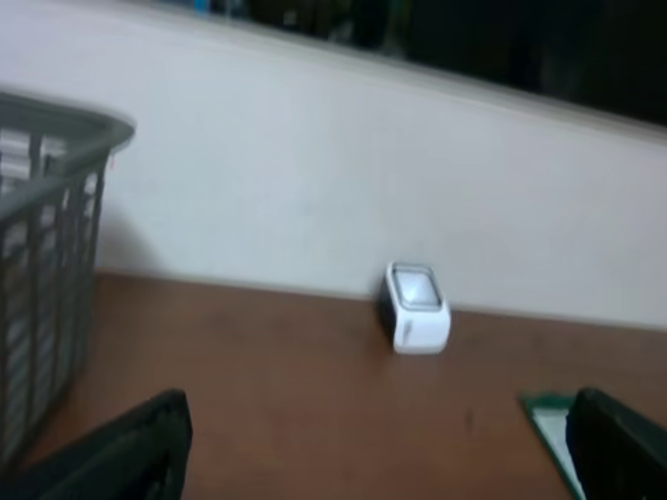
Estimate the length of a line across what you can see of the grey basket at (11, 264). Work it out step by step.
Real size ≈ 30.6 cm
Edges: (30, 97), (30, 439)
Size in the image = 439 - 97 = 342 px
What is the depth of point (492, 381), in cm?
65.4
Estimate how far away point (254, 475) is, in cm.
43.2
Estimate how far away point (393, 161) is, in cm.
68.8
